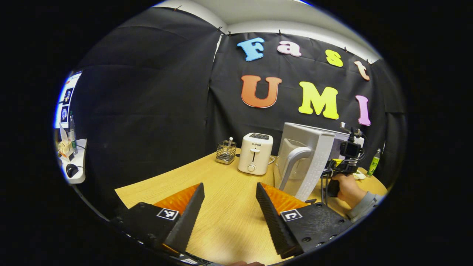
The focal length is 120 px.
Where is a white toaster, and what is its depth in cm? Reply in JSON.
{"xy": [257, 142], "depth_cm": 42.0}
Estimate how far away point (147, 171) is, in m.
0.614
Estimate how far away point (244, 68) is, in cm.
83.0
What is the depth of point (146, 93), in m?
0.539
